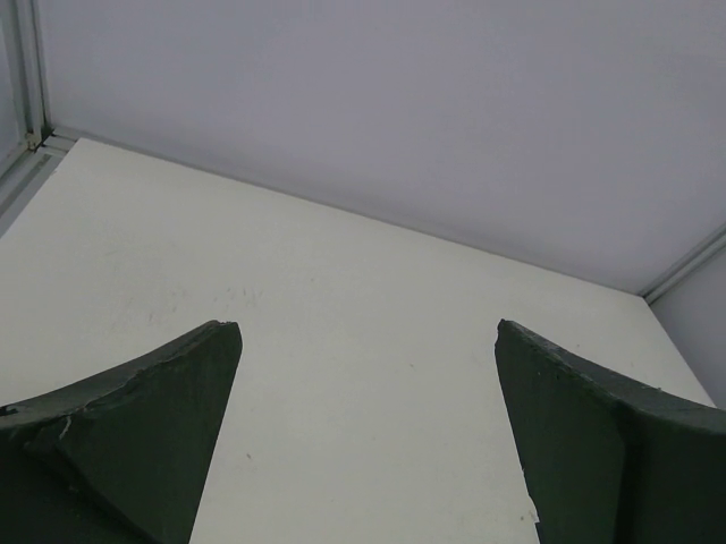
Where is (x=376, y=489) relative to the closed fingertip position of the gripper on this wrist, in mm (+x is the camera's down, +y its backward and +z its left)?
(194, -292, -12)

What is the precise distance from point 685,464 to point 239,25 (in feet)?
2.12

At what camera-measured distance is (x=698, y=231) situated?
86.6 centimetres

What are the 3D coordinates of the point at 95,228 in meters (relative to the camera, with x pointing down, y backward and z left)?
(-0.058, -0.530, 0.322)

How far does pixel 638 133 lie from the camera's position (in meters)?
0.71

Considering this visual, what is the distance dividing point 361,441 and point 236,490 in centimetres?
13.7

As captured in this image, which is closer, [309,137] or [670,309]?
[309,137]

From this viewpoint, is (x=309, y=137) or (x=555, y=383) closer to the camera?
(x=555, y=383)

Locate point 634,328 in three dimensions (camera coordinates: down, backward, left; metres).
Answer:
(0.101, -0.858, -0.528)

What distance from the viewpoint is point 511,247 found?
86.5 cm

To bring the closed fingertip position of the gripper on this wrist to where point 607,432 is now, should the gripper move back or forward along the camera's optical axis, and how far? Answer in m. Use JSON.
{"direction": "back", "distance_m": 0.071}

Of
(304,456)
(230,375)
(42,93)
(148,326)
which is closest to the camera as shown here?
(230,375)

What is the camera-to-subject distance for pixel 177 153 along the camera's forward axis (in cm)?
68.5

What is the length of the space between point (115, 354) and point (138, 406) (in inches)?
15.85

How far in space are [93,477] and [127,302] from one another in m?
0.46

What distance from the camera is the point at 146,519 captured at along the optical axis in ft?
0.30

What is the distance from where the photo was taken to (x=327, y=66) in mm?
609

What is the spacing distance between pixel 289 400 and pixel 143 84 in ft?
1.57

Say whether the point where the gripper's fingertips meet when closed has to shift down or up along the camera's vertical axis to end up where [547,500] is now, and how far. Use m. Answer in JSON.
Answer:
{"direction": "down", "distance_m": 0.036}

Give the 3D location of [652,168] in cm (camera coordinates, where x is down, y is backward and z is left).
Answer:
(-18.6, -75.5, -49.7)

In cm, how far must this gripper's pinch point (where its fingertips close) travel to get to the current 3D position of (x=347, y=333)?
42.2

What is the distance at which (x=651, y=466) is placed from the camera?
0.07 metres

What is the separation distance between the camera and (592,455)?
0.08m

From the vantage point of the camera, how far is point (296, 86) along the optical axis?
0.63m

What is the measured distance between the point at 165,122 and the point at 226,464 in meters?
0.50

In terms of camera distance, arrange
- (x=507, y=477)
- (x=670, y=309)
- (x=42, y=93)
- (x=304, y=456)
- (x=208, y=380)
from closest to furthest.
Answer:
(x=208, y=380) < (x=304, y=456) < (x=507, y=477) < (x=42, y=93) < (x=670, y=309)

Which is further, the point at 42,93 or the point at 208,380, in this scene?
the point at 42,93
